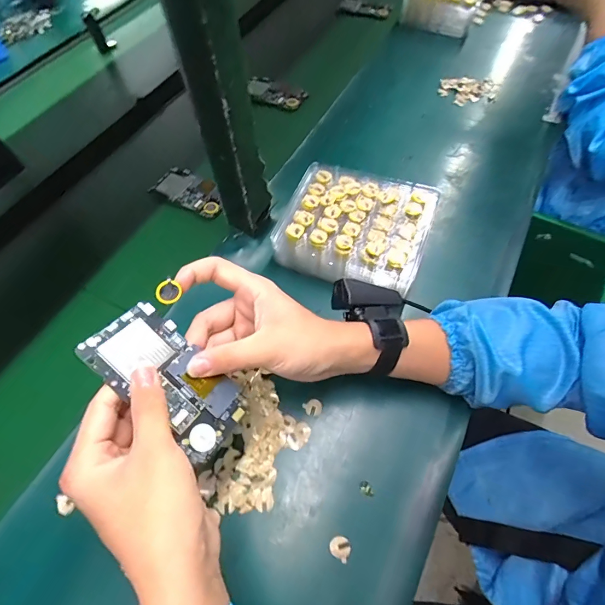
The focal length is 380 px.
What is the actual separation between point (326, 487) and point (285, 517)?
0.153 ft

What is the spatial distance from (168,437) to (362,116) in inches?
26.38

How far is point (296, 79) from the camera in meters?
1.19

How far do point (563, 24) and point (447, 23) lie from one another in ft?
0.95

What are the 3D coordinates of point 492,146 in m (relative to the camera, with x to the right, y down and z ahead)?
(0.342, -0.281, 0.681)

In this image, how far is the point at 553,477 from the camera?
494 millimetres

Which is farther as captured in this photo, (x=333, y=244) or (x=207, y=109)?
(x=333, y=244)

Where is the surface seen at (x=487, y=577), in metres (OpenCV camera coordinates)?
(0.228, 0.338, 0.465)

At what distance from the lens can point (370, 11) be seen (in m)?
0.82

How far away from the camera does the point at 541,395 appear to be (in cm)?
36.9

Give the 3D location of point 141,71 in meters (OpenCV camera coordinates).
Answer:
(-0.387, -0.556, 0.909)

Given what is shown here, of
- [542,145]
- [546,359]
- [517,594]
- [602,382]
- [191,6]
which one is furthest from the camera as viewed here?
[542,145]

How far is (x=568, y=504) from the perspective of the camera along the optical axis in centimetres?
46.4

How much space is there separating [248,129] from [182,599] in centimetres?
39.2

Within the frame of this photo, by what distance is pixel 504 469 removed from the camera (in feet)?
1.72

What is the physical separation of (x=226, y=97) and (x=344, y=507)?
0.39 meters

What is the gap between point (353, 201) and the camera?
0.47 m

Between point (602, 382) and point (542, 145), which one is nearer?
point (602, 382)

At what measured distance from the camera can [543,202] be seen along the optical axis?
2.365 ft

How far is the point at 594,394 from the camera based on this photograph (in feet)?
1.07

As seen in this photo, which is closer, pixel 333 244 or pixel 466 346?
pixel 466 346

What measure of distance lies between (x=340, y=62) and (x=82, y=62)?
64.3 cm

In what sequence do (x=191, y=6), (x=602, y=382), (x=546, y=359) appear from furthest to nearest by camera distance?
(x=546, y=359)
(x=602, y=382)
(x=191, y=6)
